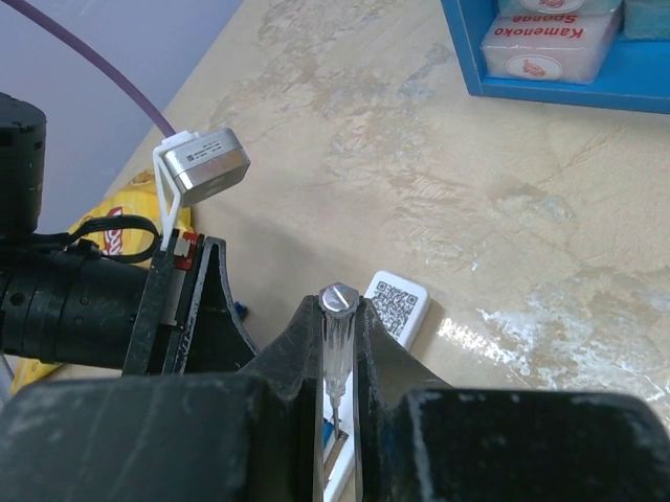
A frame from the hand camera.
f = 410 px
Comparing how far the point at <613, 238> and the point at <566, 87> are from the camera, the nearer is the point at <613, 238>.
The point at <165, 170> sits 208 millimeters from the camera.
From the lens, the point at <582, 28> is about 235 millimeters away.
